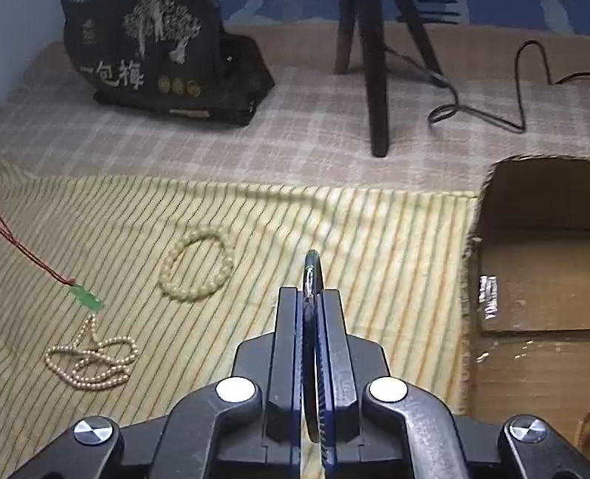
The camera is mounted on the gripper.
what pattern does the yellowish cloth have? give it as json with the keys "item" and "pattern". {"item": "yellowish cloth", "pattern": "stripes"}
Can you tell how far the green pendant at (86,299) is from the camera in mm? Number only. 333
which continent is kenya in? africa
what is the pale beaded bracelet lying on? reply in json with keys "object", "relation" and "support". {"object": "pale beaded bracelet", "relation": "on", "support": "yellowish cloth"}
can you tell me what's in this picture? a gripper is holding a thin round-edged item above a cloth with some jewellery on it, with an open cardboard box to the right and a dark bag at the back.
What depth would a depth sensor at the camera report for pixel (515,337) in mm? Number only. 249
